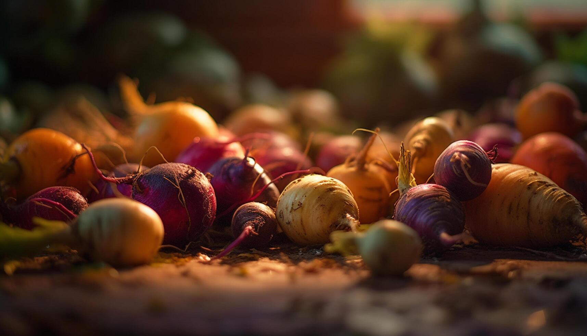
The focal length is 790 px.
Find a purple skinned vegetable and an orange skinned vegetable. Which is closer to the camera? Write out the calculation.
Purple skinned vegetable: pixel (173, 198), depth: about 61.9 cm
Orange skinned vegetable: pixel (164, 124), depth: about 77.5 cm
Depths: 61.9 < 77.5
Closer to the camera: purple skinned vegetable
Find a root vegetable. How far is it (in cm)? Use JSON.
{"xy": [428, 210], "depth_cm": 59.3}
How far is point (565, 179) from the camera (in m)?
0.700
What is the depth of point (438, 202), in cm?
59.6
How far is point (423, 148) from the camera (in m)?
0.694
